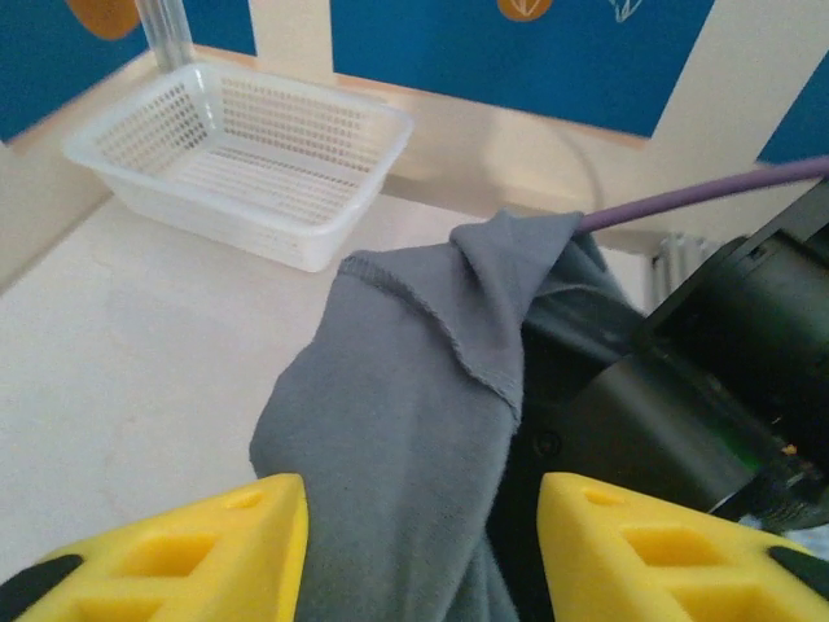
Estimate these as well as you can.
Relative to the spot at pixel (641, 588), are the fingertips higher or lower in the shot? Higher.
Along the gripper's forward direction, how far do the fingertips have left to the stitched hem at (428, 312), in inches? 1.8 in.
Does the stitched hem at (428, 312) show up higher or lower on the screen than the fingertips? Higher.
